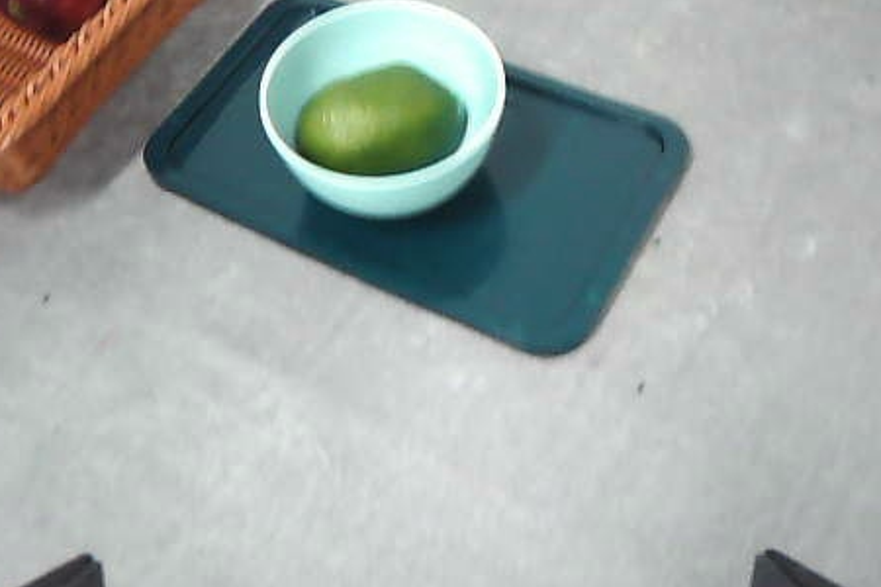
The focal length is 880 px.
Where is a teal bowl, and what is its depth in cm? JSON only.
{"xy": [374, 40], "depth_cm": 46.4}
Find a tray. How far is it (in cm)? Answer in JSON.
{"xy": [588, 218], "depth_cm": 45.9}
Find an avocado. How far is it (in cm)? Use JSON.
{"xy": [382, 120], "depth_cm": 42.6}
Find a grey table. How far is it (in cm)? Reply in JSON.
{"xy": [374, 550], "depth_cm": 38.4}
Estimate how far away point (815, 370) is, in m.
0.415
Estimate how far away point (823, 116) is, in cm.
48.8
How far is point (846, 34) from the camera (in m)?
0.517
